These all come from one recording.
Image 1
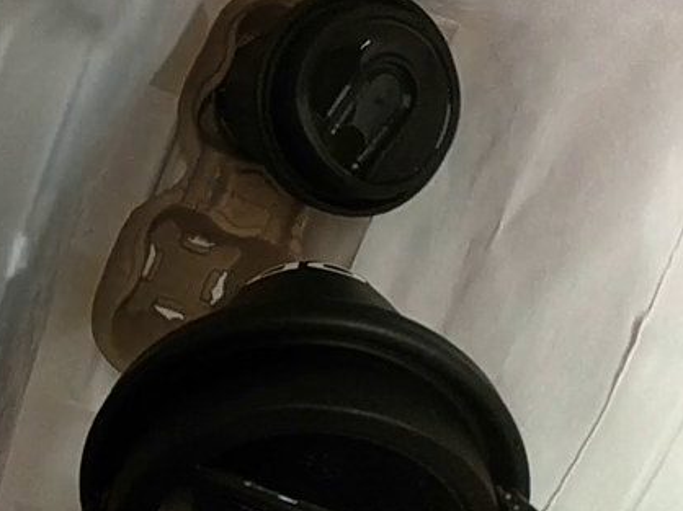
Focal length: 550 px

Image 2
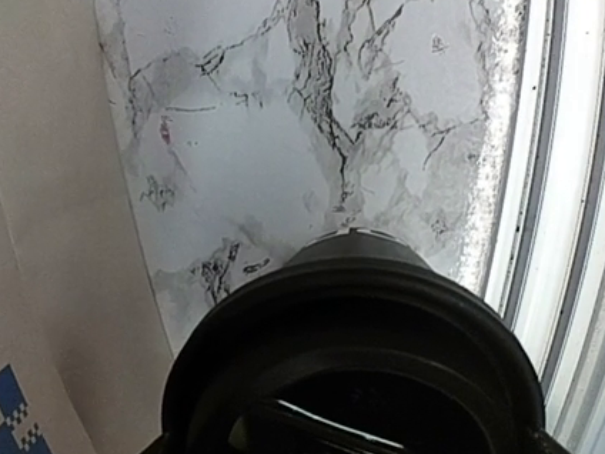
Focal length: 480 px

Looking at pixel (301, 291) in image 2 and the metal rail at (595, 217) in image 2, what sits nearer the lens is pixel (301, 291) in image 2.
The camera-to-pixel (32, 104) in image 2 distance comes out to 14.8 cm.
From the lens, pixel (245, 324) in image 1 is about 8.4 cm away.
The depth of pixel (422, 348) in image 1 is 8.8 cm.
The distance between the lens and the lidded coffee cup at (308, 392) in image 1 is 7.5 cm.
